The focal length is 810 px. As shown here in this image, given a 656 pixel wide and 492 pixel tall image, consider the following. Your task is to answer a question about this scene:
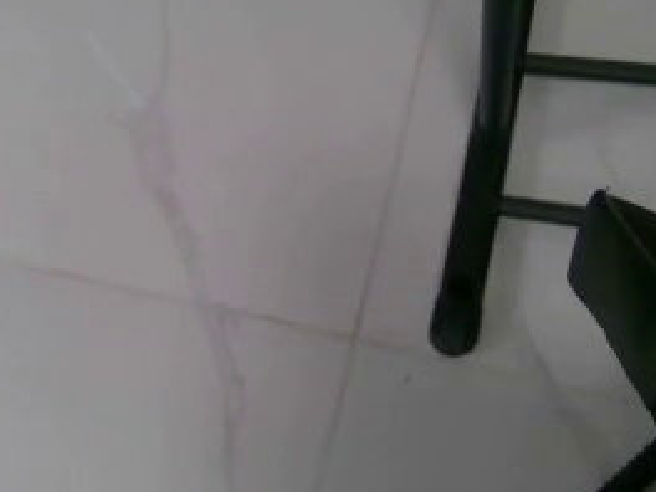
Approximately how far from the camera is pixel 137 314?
0.77 m

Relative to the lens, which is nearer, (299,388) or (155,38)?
(299,388)

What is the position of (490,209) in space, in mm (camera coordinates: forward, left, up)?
(734, -136, 31)

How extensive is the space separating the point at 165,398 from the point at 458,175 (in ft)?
1.12

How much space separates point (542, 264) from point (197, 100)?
37.1 cm

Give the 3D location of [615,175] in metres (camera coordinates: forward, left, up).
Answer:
(0.746, -0.242, 0.061)

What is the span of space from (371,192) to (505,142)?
4.96 inches

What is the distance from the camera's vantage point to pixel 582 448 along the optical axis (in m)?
0.69

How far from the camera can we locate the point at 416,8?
0.83 metres

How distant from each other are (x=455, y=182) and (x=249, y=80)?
23.3 cm

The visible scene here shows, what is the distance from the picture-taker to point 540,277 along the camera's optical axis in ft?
2.42

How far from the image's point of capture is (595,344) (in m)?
0.71

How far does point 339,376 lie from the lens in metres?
0.73

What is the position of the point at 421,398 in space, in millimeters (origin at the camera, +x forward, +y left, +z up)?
(717, -75, -132)

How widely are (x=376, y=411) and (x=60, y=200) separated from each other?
1.254 feet

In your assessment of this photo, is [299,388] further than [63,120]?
No

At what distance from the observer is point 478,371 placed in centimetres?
71.8

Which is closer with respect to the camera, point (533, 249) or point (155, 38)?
point (533, 249)

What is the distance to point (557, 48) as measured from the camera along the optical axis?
2.614 feet

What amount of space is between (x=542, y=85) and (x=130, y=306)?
1.444 ft

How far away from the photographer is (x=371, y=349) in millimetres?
733
